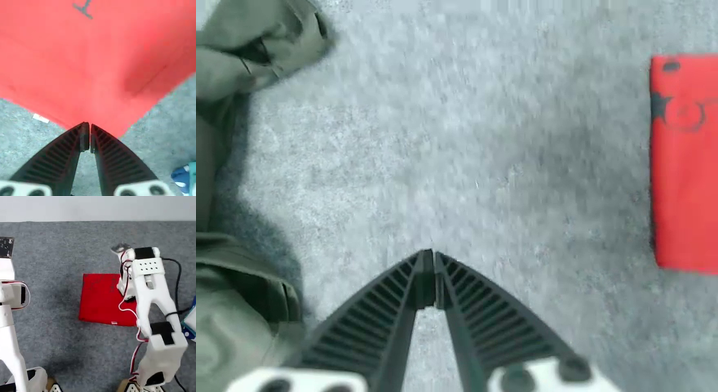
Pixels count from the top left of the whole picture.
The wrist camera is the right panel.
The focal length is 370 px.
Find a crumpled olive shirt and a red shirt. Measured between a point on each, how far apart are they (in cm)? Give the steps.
Crumpled olive shirt: pixel (245, 42), depth: about 22.5 cm
Red shirt: pixel (685, 163), depth: about 21.2 cm
Offset in the image plane: about 26.8 cm
Depth offset = 22.5 - 21.2 = 1.3 cm
Straight-line distance = sqrt(offset in the image plane^2 + depth offset^2) = sqrt(26.8^2 + 1.3^2) = 26.8 cm
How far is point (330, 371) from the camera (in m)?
0.08
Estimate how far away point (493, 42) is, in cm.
23.1
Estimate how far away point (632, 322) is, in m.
0.24
